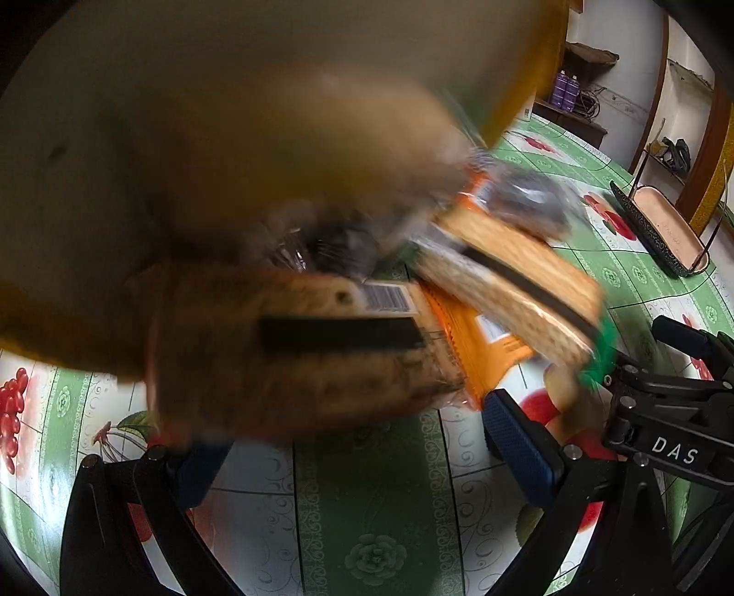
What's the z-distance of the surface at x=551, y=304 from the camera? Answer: Approx. 3.8 inches
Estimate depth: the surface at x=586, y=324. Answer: Approx. 3.5 inches
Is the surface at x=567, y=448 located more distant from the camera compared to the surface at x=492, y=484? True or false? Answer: False
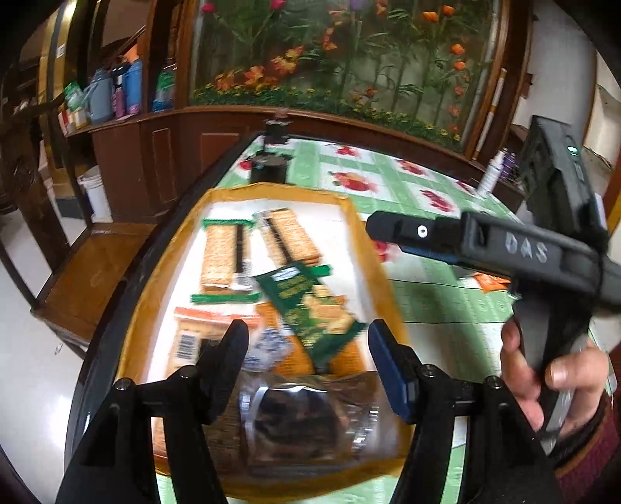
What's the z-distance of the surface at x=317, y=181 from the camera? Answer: Approx. 16.5 inches
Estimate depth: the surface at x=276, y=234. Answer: Approx. 10.0 inches
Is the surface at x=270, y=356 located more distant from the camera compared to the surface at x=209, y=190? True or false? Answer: False
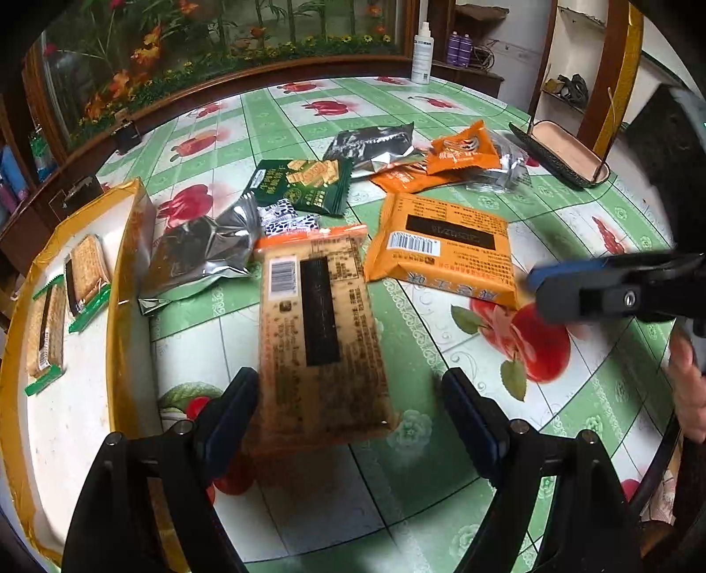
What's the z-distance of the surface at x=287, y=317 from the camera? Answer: Approx. 4.9 inches
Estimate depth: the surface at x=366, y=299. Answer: Approx. 5.1 inches
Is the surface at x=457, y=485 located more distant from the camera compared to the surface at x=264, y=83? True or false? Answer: False
